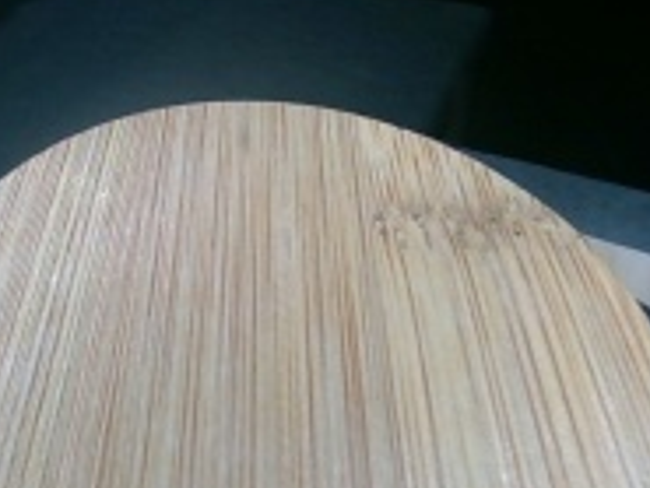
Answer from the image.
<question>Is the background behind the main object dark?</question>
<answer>Yes, the background is mostly dark.</answer>
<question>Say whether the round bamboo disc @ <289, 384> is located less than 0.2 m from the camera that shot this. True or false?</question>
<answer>true</answer>
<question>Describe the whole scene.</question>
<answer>A pale wooden object with a rounded edge, which looks like bamboo, fills most of the view. Its surface has thin brown grain lines and a darker, speckled band towards the upper right. The background is dark and blurry, with a lighter strip showing at the right.</answer>
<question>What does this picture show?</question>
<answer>It shows a close-up of a pale, round-edged, bamboo-like surface against a dark background.</answer>
